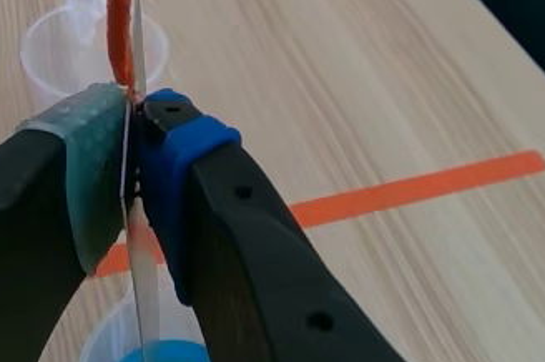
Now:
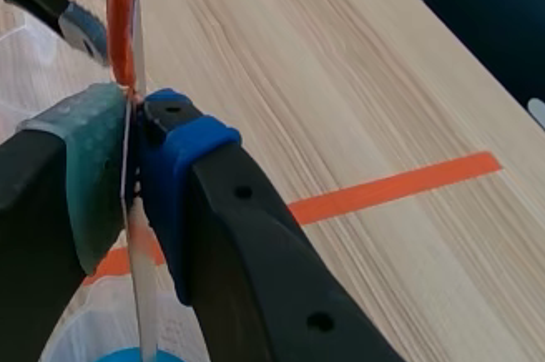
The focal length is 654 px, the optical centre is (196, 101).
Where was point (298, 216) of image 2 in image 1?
[338, 210]
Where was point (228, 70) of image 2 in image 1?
[269, 57]
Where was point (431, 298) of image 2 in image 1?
[472, 300]
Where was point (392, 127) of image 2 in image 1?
[437, 121]
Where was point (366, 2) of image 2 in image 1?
out of view
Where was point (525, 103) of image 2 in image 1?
out of view
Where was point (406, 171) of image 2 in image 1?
[450, 168]
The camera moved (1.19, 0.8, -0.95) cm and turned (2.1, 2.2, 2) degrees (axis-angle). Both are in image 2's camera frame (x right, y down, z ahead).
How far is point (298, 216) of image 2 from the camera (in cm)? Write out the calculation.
Same point in image 1: (338, 210)
Lens distortion: small
With the camera's turn undone = (338, 210) rotated by (-2.1, -2.2, -2) degrees = (317, 229)
Disparity in x = 317 - 298 = 19 px
Pixels from centre = 317 - 196 = 121 px
Depth = (focal length * move right - pixels from centre * move ahead) / disparity = (654 * 1.19 - 121 * (-0.95)) / 19 = (778.26 - (-114.95)) / 19 = 893.21 / 19 = 47.0 cm
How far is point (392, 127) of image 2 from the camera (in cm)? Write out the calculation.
Same point in image 1: (437, 121)
Lens distortion: small
With the camera's turn undone = (437, 121) rotated by (-2.1, -2.2, -2) degrees = (410, 137)
Disparity in x = 410 - 392 = 18 px
Pixels from centre = 410 - 196 = 214 px
Depth = (focal length * move right - pixels from centre * move ahead) / disparity = (654 * 1.19 - 214 * (-0.95)) / 18 = (778.26 - (-203.3)) / 18 = 981.56 / 18 = 54.5 cm
